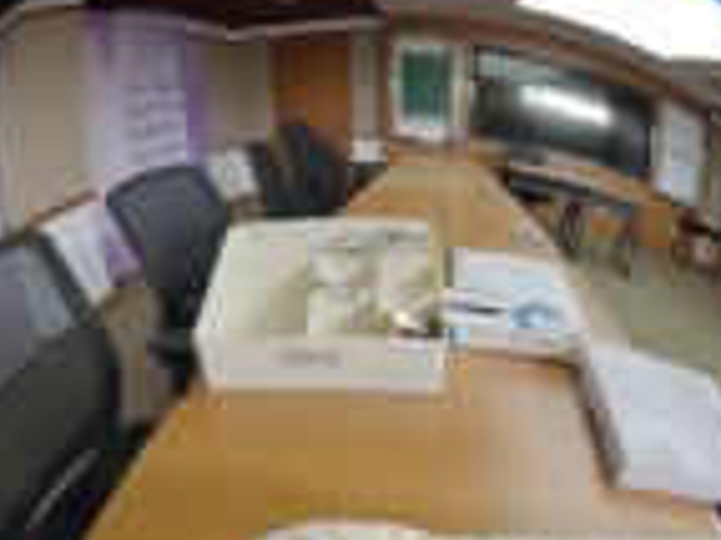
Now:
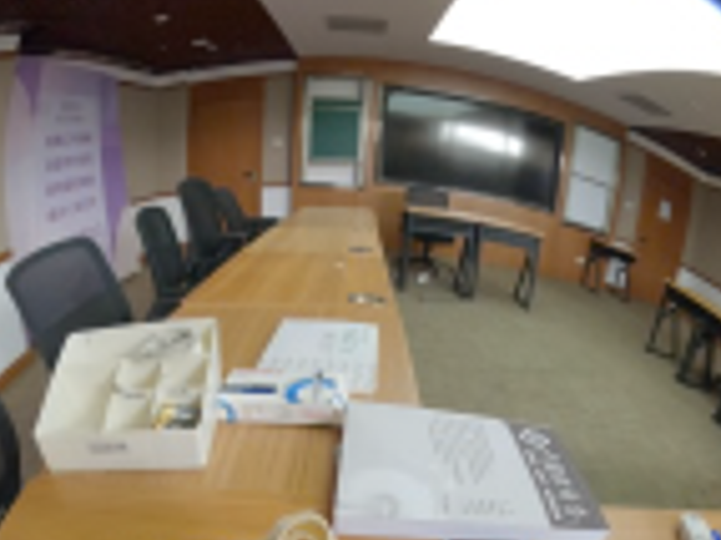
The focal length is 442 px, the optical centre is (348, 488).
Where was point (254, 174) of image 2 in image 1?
[344, 125]
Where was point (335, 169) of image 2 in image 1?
[428, 123]
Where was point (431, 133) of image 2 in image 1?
[521, 96]
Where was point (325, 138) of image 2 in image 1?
[416, 93]
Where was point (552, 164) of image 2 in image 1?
[643, 135]
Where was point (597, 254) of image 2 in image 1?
[688, 229]
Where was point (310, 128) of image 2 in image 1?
[400, 83]
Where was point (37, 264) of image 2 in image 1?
[141, 187]
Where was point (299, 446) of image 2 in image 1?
[538, 380]
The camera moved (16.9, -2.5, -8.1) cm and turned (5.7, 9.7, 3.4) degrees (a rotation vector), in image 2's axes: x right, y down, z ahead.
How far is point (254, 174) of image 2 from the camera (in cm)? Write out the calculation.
Same point in image 1: (344, 125)
Lens distortion: too large to triangulate
Depth by eye ≈ 424.7 cm
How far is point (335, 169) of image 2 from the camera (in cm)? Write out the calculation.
Same point in image 1: (428, 123)
Lens distortion: too large to triangulate
Depth by eye ≈ 421.5 cm
